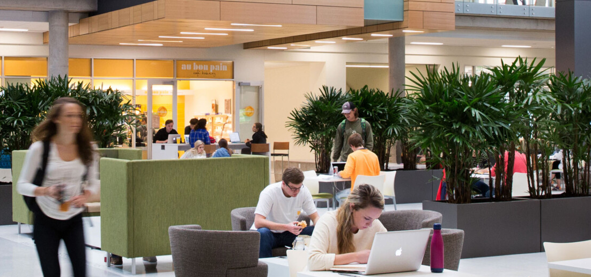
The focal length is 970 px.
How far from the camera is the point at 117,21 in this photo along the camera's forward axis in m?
16.7

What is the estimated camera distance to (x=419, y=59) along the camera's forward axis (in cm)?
2745

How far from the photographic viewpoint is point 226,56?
23.7 m

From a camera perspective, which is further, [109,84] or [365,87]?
[109,84]

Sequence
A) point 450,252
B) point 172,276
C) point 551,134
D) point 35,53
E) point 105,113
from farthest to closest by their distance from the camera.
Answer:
point 35,53
point 105,113
point 551,134
point 172,276
point 450,252

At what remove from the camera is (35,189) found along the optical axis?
5.50 m

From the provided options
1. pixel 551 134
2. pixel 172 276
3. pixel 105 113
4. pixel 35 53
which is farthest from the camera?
pixel 35 53

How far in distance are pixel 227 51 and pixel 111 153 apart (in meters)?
11.1

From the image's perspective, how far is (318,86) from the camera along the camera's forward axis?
1025 inches

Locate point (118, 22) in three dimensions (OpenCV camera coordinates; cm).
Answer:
(-305, -199, 1667)

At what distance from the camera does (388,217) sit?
733 cm

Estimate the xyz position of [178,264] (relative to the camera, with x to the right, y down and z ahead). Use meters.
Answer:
(-0.84, 0.90, 7.03)

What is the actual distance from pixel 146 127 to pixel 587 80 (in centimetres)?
1248

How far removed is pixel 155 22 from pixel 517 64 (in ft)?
22.3

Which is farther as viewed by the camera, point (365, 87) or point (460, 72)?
point (365, 87)

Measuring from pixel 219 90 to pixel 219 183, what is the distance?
1500 cm

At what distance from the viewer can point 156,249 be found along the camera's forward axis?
8.72 metres

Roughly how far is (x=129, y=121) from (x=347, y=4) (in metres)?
4.32

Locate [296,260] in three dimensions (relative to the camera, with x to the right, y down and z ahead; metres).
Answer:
(0.01, 0.65, 5.27)

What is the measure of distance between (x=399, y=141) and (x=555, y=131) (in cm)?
599

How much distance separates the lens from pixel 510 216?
33.3ft

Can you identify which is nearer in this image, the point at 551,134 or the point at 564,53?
the point at 551,134

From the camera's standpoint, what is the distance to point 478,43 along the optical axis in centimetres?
2689
